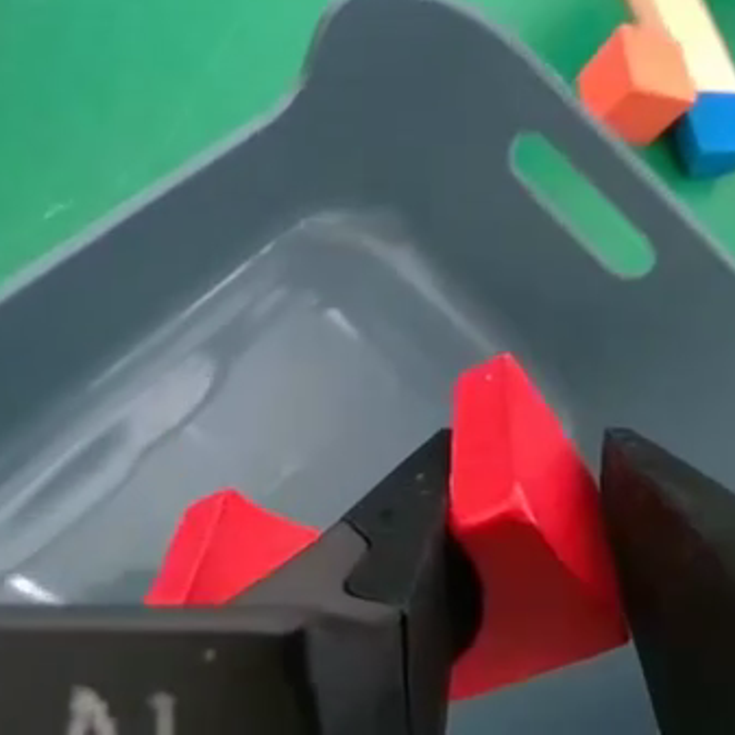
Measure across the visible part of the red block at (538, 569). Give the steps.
Real size ~ 3.8 cm
Opposite edges: (538, 393), (538, 672)
Size in the image = 672 - 393 = 279 px
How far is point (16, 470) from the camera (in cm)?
16.0
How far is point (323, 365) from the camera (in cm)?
19.8
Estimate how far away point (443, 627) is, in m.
0.08
